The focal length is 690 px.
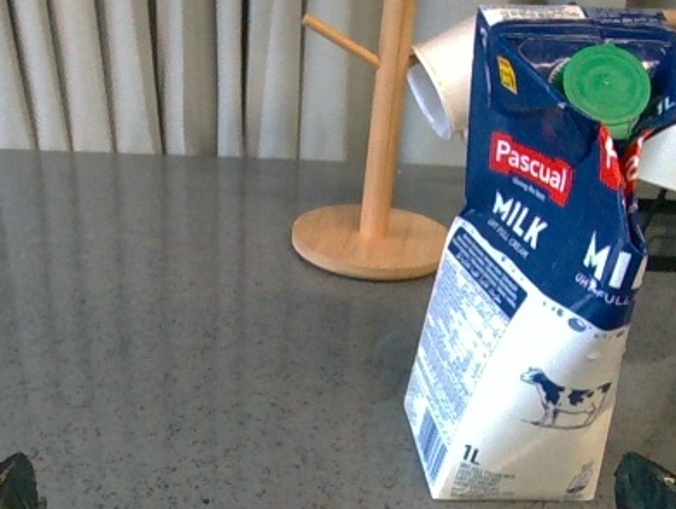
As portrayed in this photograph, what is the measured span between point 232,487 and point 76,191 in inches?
15.83

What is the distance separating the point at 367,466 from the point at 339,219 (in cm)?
27.6

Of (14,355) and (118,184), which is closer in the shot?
(14,355)

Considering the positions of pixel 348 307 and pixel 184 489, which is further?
pixel 348 307

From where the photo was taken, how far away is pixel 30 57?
2.193 ft

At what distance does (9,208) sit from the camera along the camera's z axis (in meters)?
0.561

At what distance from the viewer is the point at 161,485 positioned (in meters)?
0.287

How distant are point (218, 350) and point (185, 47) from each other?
0.392 m

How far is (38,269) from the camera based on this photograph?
1.519 feet

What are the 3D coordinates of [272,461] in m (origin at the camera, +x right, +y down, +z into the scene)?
(-0.030, 0.095, 0.310)

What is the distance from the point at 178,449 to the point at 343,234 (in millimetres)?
257

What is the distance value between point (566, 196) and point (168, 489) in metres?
0.196

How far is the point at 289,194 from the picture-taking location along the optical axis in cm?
64.6

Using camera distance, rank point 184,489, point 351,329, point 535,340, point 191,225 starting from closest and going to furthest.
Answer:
1. point 535,340
2. point 184,489
3. point 351,329
4. point 191,225

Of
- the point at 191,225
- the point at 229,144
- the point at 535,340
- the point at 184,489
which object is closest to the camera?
the point at 535,340

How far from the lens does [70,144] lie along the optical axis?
71.6 centimetres

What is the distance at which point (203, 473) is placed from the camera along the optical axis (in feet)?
0.976

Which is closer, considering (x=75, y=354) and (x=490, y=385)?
(x=490, y=385)

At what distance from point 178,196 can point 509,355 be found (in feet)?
1.381

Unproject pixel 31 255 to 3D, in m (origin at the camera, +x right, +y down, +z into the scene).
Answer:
(-0.223, 0.000, 0.482)

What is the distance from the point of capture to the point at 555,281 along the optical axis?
25.2 cm

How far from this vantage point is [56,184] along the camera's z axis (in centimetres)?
62.2

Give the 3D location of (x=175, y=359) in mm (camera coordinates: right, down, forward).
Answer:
(-92, 59, 379)
